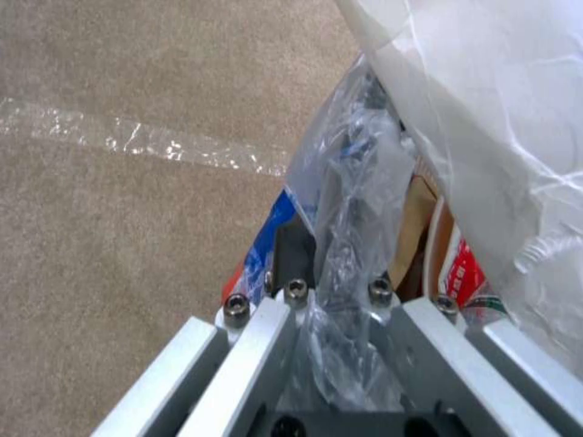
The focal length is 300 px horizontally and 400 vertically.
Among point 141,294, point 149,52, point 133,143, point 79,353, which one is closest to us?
point 79,353

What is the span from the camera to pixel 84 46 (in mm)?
473

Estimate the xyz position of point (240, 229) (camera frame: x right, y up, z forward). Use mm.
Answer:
(-79, -16, 470)

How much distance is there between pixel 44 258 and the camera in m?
0.36

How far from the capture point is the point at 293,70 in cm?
63.6

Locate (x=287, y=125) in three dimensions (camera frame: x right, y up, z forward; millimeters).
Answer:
(-5, 131, 577)

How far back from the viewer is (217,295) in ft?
1.39

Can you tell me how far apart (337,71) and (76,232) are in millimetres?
564

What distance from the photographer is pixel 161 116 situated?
1.582ft

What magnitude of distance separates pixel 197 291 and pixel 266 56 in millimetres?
397

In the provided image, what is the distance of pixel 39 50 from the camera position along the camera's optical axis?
44.4cm

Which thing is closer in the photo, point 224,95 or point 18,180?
point 18,180

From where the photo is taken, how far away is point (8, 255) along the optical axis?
1.144ft

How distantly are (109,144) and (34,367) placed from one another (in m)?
0.24

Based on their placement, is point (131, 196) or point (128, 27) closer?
point (131, 196)

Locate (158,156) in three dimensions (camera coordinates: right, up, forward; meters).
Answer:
(-0.204, 0.068, 0.458)

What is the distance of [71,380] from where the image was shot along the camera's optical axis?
333 mm

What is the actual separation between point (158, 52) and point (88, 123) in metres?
0.16

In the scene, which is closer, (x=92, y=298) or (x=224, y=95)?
(x=92, y=298)

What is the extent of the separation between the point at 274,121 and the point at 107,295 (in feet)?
1.16

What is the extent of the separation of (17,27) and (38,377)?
1.288 ft

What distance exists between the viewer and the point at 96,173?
0.42 m

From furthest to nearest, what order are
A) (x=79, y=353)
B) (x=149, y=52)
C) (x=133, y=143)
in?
(x=149, y=52), (x=133, y=143), (x=79, y=353)
